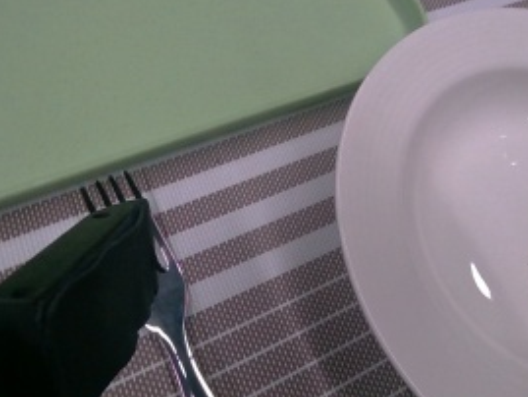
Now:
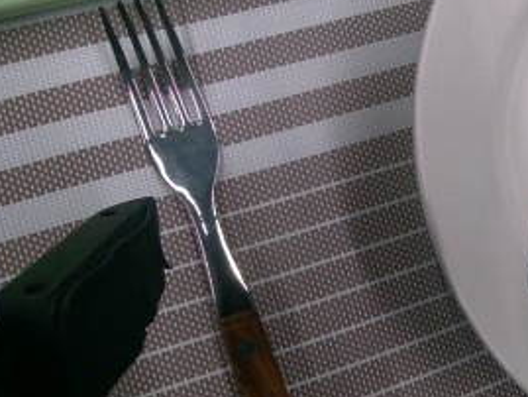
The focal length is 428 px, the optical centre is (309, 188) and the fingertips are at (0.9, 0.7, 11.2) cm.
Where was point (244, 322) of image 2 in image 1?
out of view
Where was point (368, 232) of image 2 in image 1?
[325, 341]
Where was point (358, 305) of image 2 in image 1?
out of view
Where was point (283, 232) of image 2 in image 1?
[250, 353]
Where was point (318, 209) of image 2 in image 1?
[279, 326]
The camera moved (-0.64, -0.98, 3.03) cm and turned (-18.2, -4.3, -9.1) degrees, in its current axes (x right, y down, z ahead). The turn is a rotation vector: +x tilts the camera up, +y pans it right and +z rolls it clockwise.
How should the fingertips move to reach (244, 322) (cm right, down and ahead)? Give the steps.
In image 1: out of view, so can't triangulate
Estimated depth ≈ 14.3 cm
Right of the camera = (x - centre x) × depth / focal length = (244 - 309) × 14.3 / 428 = -2.2 cm
Down from the camera = (y - centre y) × depth / focal length = (322 - 188) × 14.3 / 428 = 4.5 cm
From the fingertips = (right, down, depth) - fingertips = (-2.2, 4.5, 14.3) - (0.9, 0.7, 11.2) = (-3.1, 3.8, 3.1) cm
Would closing now pinch that exact spot? no
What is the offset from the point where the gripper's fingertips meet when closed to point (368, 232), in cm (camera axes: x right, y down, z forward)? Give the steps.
In image 1: (325, 341)
Lens distortion: small
Corrected for the turn = (325, 341) rotated by (18.2, 4.3, 9.1) degrees = (343, 203)
Parallax in y = 203 - 232 = -29 px
Pixels from centre = 203 - 188 = 15 px
Depth = (focal length × move down - pixels from centre × move ahead) / parallax = (428 × (-0.98) - 15 × 3.03) / (-29) = (-419.44 - 45.45) / (-29) = -464.89 / (-29) = 16.0 cm
Right of the camera = (x - centre x) × depth / focal length = (368 - 309) × 16.0 / 428 = 2.2 cm
Down from the camera = (y - centre y) × depth / focal length = (232 - 188) × 16.0 / 428 = 1.6 cm
From the fingertips = (right, down, depth) - fingertips = (2.2, 1.6, 16.0) - (0.9, 0.7, 11.2) = (1.3, 0.9, 4.8) cm
Would closing now pinch that exact spot? no
